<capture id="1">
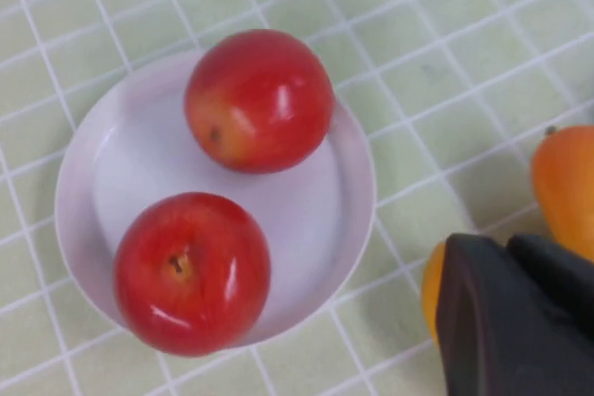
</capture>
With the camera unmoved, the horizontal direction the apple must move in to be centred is right.
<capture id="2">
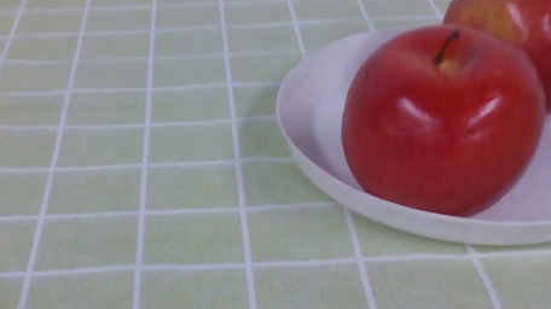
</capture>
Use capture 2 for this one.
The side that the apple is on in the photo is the right.
